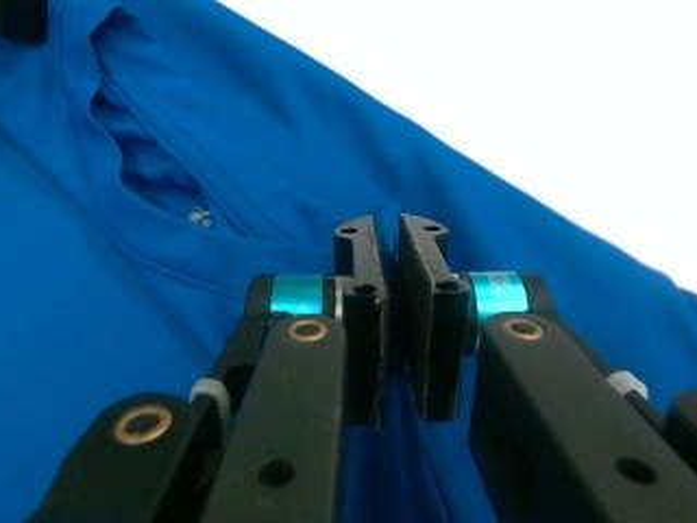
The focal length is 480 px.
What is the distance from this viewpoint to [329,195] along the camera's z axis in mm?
163

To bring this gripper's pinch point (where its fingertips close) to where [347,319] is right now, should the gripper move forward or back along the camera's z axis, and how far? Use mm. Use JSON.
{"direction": "back", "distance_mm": 25}

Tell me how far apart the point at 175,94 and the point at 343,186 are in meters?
0.085

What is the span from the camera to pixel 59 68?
19.8 cm

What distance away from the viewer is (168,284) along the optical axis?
16.1cm

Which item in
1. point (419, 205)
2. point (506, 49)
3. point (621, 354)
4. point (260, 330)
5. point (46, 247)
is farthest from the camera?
point (506, 49)

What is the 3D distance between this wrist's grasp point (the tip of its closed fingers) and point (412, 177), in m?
0.052

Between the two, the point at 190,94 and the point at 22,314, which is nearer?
the point at 22,314

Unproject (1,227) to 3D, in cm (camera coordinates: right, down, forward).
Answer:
(-13.3, -1.3, 17.7)

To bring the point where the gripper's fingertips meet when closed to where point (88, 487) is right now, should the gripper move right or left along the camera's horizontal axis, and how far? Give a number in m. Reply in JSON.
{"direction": "left", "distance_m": 0.033}

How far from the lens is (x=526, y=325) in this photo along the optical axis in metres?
0.075

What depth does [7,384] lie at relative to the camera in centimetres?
15.1

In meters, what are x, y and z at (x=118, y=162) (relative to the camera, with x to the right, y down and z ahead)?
(-0.086, -0.037, 0.176)

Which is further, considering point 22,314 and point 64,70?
point 64,70

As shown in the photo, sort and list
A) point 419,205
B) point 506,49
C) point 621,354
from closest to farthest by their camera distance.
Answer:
point 621,354 → point 419,205 → point 506,49

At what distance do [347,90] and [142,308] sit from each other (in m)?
0.105

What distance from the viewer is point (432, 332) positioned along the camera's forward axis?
0.286 ft

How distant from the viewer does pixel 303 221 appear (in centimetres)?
16.1

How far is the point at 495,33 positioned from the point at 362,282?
0.170 m

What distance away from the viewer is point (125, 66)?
0.195 meters

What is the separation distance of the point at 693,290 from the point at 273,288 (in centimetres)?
12.1

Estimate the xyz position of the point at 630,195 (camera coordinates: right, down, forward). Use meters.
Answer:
(0.093, -0.022, 0.158)

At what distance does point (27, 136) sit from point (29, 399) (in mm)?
110

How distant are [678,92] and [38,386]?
0.828ft

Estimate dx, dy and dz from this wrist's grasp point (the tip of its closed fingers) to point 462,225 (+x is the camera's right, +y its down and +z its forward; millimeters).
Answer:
(27, -17, 26)

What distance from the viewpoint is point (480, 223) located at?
0.136m

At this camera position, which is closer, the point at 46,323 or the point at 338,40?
the point at 46,323
